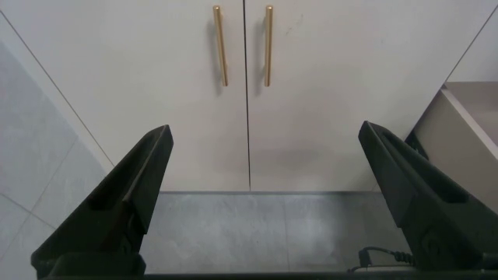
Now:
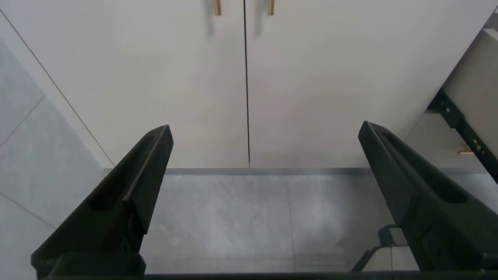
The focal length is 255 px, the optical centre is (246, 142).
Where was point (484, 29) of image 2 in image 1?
[442, 90]
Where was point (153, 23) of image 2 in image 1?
[172, 87]
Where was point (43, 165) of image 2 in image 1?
[76, 196]
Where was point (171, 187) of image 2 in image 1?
[180, 206]
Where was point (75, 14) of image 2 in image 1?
[109, 81]
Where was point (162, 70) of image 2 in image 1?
[177, 119]
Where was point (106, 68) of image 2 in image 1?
[130, 117]
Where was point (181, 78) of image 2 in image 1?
[193, 125]
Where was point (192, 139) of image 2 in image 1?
[200, 169]
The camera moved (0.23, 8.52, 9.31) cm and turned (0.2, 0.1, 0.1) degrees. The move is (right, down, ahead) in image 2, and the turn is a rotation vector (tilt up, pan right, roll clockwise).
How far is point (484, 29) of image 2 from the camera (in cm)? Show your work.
In image 1: (442, 90)
Lens distortion: small
Without the rotation = (442, 90) rotated by (-0.2, -0.1, -0.1) degrees = (441, 91)
Shift in y = 91 - 29 = 62 px
Pixels from centre = 91 - 142 = -51 px
Depth = (focal length × move down - pixels from centre × move ahead) / shift = (255 × 8.52 - (-51) × 9.31) / 62 = (2172.6 - (-474.81)) / 62 = 2647.41 / 62 = 42.7 cm
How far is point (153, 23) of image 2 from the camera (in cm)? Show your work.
In image 1: (172, 87)
Lens distortion: small
Without the rotation = (172, 87) rotated by (-0.2, -0.1, -0.1) degrees = (171, 88)
Shift in y = 88 - 23 = 65 px
Pixels from centre = 88 - 142 = -54 px
Depth = (focal length × move down - pixels from centre × move ahead) / shift = (255 × 8.52 - (-54) × 9.31) / 65 = (2172.6 - (-502.74)) / 65 = 2675.34 / 65 = 41.2 cm
